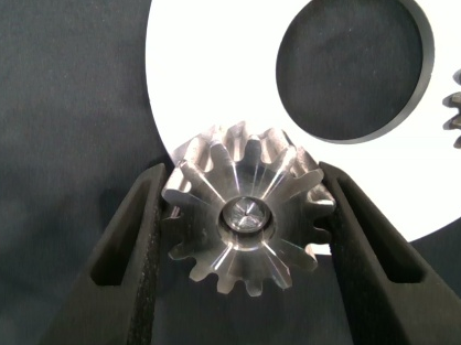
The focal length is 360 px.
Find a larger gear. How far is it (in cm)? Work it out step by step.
Position in the image: (249, 197)
Edge pixels: (164, 197), (316, 221)
Size in the image = √((316 − 164)² + (221 − 197)²) = 154 px
Physical size ≈ 4.4 cm
Distance = focal length × physical size / size in the image = 360 × 4.4 / 154 = 10.3 cm
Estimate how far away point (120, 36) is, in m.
0.12
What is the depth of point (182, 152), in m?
0.13
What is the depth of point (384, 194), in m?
0.13
